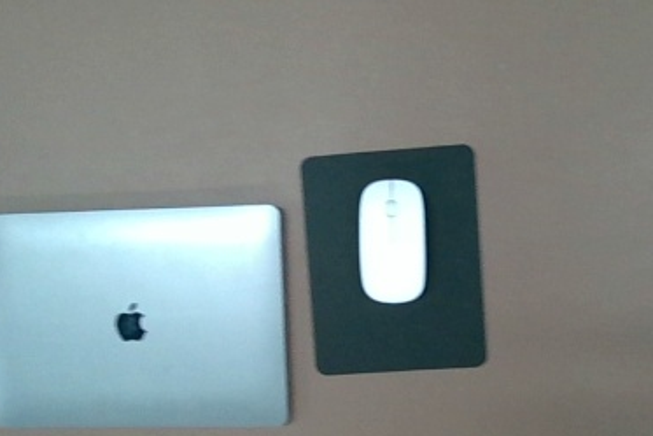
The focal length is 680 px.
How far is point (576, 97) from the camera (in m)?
0.620
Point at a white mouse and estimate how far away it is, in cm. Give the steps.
Position in the image: (393, 207)
Edge pixels: (393, 179), (393, 303)
Size in the image = 303 − 179 = 124 px
True size ≈ 11.4 cm
Distance = focal length × true size / size in the image = 680 × 11.4 / 124 = 62.5 cm
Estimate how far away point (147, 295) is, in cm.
65.3
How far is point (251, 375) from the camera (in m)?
0.652
